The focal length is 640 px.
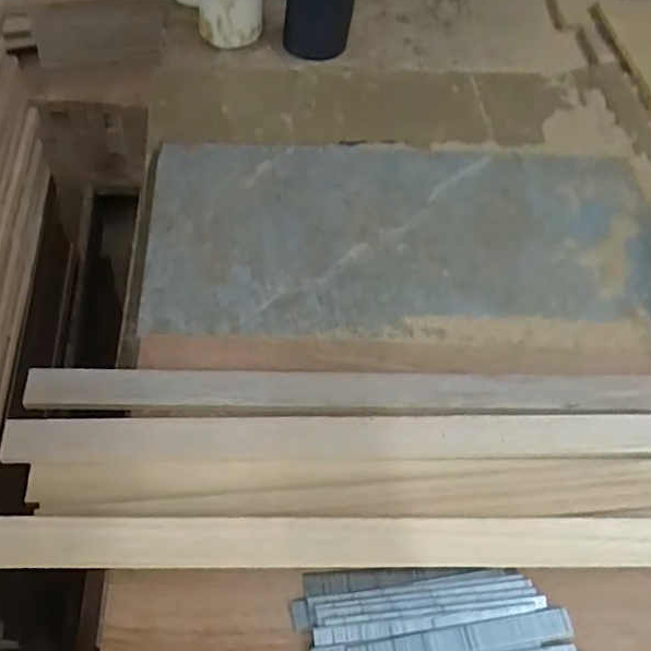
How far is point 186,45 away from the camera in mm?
622

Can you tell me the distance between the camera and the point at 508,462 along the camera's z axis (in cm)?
37.7

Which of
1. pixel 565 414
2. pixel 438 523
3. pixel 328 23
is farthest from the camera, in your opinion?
pixel 328 23

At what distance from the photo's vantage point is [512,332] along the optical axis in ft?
1.520

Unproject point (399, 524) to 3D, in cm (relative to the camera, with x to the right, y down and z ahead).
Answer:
(3.7, 10.4, 33.6)

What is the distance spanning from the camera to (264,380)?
1.299 ft

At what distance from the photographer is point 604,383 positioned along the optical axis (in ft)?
1.400

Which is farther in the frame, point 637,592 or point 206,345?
point 206,345

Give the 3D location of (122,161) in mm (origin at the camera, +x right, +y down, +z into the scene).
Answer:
(-425, -343, 1303)

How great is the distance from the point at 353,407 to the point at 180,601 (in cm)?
14.9

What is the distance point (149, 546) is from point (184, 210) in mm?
270

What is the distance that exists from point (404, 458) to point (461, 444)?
0.036 meters

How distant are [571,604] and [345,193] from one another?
1.072ft

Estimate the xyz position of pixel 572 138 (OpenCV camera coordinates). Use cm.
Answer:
(21.8, -16.7, 62.3)

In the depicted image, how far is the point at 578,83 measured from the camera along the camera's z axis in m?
0.667

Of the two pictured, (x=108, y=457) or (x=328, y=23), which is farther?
(x=328, y=23)

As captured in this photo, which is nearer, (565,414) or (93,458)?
(93,458)

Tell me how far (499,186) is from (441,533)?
31.9 centimetres

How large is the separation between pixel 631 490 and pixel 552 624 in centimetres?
9.0

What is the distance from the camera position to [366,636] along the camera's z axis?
1.038 ft

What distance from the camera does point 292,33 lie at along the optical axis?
25.56 inches

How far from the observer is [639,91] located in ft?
2.197

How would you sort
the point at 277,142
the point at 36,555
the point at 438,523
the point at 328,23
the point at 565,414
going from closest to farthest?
the point at 36,555 < the point at 438,523 < the point at 565,414 < the point at 277,142 < the point at 328,23
